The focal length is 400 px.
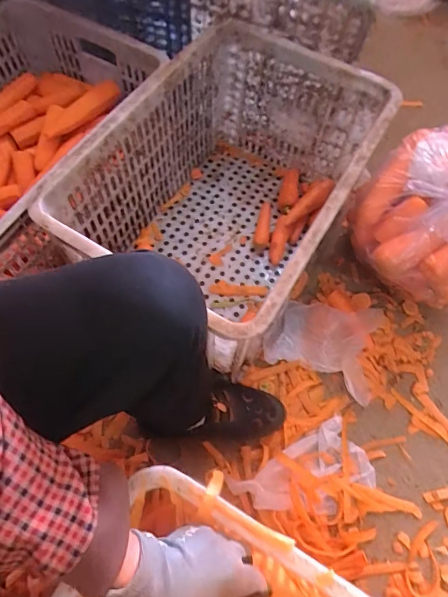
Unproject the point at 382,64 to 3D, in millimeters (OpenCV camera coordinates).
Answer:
(453, -670, 1142)

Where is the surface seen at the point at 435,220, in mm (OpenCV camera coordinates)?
(295, -109, 557)

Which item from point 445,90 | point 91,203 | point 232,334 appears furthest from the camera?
point 445,90

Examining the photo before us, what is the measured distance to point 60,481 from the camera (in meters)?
0.296

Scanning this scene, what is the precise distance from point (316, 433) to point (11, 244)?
555 millimetres

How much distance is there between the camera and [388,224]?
583mm

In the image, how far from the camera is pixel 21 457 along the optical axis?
0.278 m

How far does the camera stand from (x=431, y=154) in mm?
564

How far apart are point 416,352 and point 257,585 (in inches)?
20.83

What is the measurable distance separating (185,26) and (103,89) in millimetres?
184

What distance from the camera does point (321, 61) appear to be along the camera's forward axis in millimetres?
646

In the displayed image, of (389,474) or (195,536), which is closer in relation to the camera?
(195,536)

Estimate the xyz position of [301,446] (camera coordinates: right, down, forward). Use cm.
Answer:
(12.8, 24.4, 66.0)

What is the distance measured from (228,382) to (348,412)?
0.214 meters

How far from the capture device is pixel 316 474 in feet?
2.102

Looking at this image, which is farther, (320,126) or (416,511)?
(320,126)

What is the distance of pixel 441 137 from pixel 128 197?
49.8cm

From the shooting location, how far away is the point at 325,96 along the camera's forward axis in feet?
2.328

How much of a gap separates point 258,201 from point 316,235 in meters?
0.346

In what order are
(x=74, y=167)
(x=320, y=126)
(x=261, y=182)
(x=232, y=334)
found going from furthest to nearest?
(x=261, y=182) > (x=320, y=126) > (x=74, y=167) > (x=232, y=334)

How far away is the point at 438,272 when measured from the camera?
561mm

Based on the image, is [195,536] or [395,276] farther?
[395,276]

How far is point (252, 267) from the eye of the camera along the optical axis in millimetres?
781
